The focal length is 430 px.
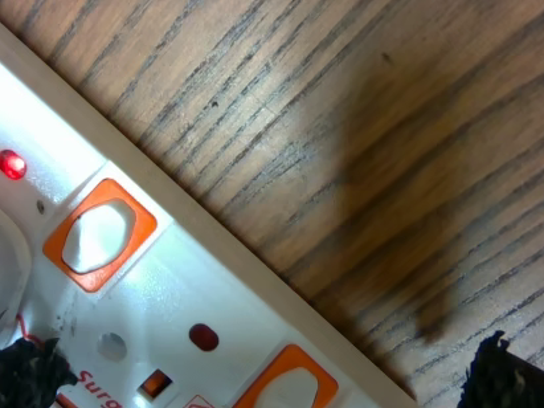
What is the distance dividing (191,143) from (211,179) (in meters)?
0.010

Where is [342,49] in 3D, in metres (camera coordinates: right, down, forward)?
(0.016, -0.035, 0.097)

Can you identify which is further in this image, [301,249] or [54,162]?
[301,249]

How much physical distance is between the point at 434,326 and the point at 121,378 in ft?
0.253

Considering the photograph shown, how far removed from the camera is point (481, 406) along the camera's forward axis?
91 millimetres

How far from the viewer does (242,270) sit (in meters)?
0.097

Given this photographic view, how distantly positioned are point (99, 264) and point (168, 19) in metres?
0.058

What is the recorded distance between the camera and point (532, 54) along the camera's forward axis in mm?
93

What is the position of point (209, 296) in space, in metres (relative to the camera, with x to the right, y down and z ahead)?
(-0.013, 0.020, 0.092)

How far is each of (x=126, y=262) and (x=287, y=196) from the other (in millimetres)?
41

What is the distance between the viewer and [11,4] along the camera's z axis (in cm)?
10.4

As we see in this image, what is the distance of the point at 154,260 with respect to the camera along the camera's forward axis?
3.56 inches

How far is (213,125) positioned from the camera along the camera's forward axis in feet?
0.344

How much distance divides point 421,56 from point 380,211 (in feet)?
0.119

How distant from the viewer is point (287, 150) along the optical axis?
10.4 cm

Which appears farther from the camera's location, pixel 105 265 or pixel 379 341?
pixel 379 341

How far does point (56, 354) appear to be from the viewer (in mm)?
94

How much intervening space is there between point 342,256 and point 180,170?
46 mm

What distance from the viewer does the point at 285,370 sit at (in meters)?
0.094

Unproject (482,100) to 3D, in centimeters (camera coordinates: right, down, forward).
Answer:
(4.7, -2.3, 9.6)
